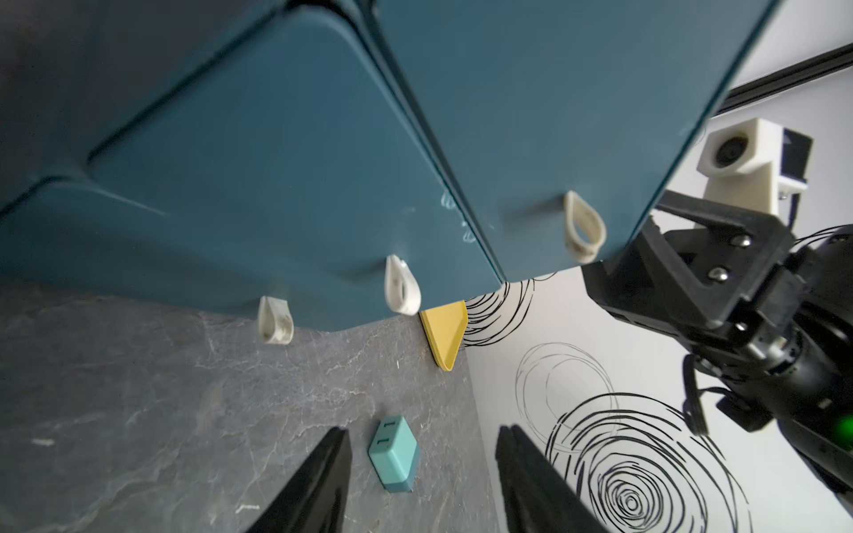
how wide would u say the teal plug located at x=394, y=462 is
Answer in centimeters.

The real-world width of the teal plug located at x=394, y=462 is close to 4.6cm.

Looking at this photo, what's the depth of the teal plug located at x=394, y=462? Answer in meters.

The teal plug located at x=394, y=462 has a depth from the camera of 0.255m.

